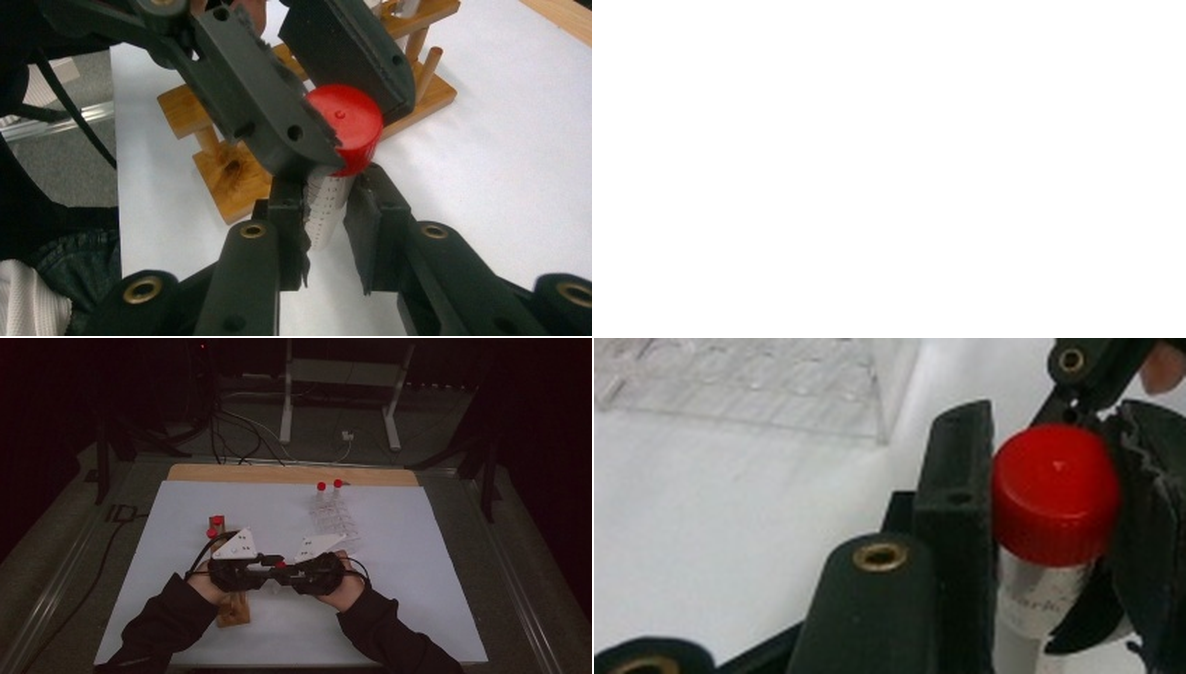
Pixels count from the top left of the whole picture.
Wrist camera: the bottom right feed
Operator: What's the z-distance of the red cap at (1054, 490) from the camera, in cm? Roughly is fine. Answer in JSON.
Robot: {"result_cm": 8}
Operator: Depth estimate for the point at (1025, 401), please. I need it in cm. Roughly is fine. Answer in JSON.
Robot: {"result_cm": 33}
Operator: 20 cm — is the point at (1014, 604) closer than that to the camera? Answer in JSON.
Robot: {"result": true}
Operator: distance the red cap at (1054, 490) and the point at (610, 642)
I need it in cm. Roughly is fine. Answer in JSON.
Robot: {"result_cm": 24}
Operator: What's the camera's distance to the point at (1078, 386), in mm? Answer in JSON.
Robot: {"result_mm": 115}
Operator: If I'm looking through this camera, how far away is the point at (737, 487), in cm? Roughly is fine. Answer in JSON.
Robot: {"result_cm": 32}
